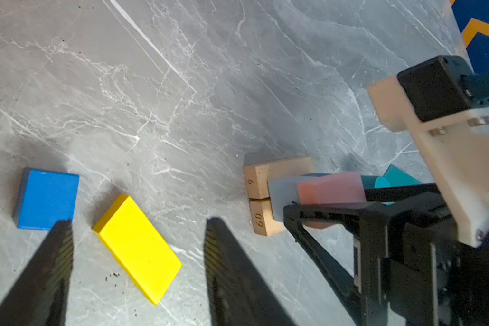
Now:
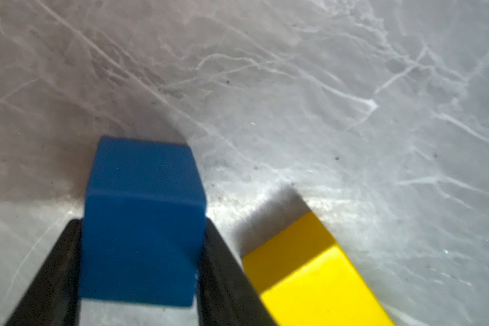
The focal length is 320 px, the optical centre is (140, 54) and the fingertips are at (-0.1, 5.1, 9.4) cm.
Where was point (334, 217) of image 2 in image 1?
[133, 195]
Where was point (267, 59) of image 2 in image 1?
[92, 121]
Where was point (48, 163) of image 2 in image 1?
out of view
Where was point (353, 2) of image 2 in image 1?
[122, 96]
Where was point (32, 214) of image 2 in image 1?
out of view
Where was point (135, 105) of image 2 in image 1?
[33, 148]
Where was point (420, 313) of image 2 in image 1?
[179, 243]
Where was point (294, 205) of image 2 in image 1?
[113, 191]
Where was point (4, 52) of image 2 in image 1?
out of view
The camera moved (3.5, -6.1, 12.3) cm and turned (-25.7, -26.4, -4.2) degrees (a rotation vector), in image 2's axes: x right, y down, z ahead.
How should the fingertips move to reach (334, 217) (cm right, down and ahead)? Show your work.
In image 1: (133, 195)
Lens distortion: small
With the camera's turn undone = (133, 195) rotated by (25.7, 26.4, 4.2) degrees = (281, 51)
Shift in y = 51 - 217 = -166 px
Pixels from centre = 51 - 54 = -3 px
Depth = (focal length * move down - pixels from centre * move ahead) / shift = (320 * (-6.1) - (-3) * 12.3) / (-166) = (-1952 - (-36.9)) / (-166) = -1915.1 / (-166) = 11.5 cm
Right of the camera ≈ 7.0 cm
Down from the camera ≈ 5.5 cm
From the fingertips = (right, down, depth) - fingertips = (7.0, 5.5, 11.5) - (-0.1, 5.1, 9.4) = (7.1, 0.4, 2.1) cm
Between the fingers? no
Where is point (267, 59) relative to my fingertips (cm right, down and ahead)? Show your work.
In image 1: (92, 121)
Lens distortion: small, but non-square pixels can throw off triangulation
Estimated depth ≈ 10.2 cm
Right of the camera = (x - centre x) * depth / focal length = (267 - 140) * 10.2 / 320 = 4.0 cm
Down from the camera = (y - centre y) * depth / focal length = (59 - 54) * 10.2 / 320 = 0.2 cm
From the fingertips = (right, down, depth) - fingertips = (4.0, 0.2, 10.2) - (-0.1, 5.1, 9.4) = (4.1, -4.9, 0.8) cm
Between the fingers? no
